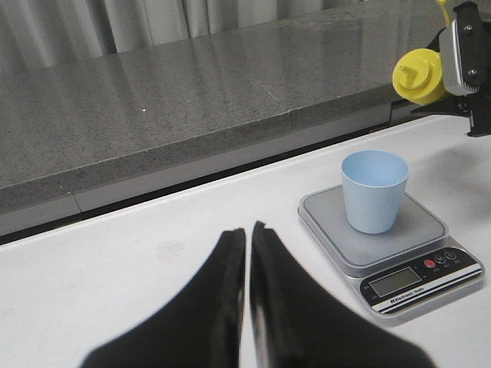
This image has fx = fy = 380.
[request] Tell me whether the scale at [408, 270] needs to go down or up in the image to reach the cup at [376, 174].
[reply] up
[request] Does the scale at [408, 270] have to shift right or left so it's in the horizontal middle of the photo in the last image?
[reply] left
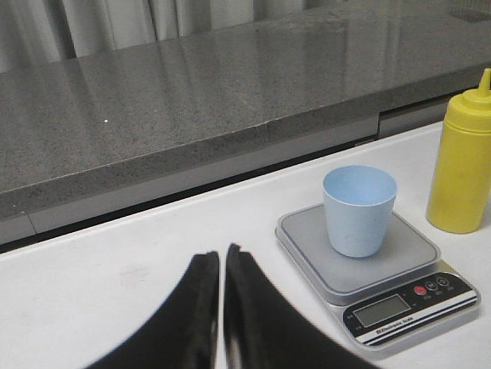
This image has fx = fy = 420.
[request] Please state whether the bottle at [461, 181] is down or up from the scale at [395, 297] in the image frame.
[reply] up
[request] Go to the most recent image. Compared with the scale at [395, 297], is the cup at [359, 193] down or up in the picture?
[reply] up
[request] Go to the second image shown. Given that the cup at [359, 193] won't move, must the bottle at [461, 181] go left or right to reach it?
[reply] left
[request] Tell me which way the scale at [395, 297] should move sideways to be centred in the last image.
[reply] left
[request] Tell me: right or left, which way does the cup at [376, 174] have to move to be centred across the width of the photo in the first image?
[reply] left
